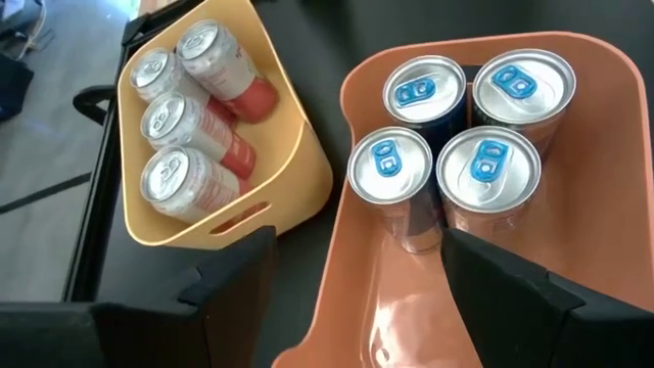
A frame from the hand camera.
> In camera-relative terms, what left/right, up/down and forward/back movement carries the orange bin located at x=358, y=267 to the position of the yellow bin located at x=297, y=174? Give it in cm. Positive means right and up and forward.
-5.1, 8.0, -1.6
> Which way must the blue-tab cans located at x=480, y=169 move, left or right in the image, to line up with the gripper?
left
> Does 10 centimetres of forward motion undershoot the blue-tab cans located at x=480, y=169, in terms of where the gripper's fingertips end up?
no
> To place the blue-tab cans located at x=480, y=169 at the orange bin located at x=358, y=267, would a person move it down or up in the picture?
down
